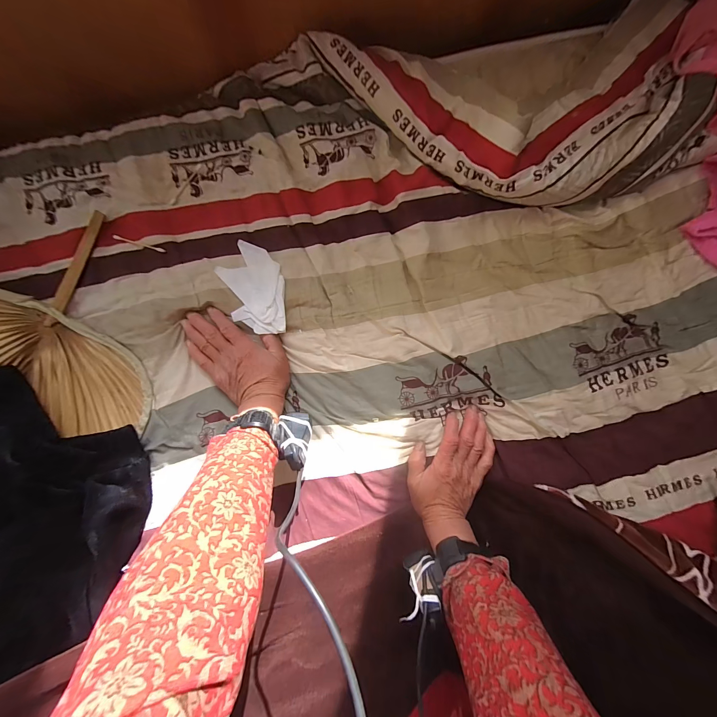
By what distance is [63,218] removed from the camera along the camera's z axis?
1.386 ft

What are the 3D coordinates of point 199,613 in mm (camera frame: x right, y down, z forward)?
(-104, 167, 200)

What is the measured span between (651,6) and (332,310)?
0.659 m

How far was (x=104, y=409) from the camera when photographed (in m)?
0.448

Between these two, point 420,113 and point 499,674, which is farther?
point 420,113

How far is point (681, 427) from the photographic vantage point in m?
0.478

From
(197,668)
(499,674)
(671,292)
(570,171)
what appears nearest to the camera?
(197,668)

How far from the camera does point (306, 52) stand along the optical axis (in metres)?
0.424

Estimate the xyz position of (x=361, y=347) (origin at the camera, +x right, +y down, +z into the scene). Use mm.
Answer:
(5, -16, 457)

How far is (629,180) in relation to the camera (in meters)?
0.442

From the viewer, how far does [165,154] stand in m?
0.435

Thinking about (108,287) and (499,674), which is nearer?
(499,674)

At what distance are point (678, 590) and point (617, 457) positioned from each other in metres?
0.161

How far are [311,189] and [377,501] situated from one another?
0.475m

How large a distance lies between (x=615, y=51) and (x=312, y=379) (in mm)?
667

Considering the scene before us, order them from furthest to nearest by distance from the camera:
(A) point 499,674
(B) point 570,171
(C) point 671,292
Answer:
(C) point 671,292 → (B) point 570,171 → (A) point 499,674

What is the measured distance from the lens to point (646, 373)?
0.469m

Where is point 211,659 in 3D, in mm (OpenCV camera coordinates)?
(-88, 181, 184)

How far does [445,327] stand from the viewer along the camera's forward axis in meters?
0.447

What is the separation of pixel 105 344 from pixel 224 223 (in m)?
0.246

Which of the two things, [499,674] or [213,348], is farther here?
[213,348]

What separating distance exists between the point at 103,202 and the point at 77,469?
0.365 meters

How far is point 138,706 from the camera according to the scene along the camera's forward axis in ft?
0.502
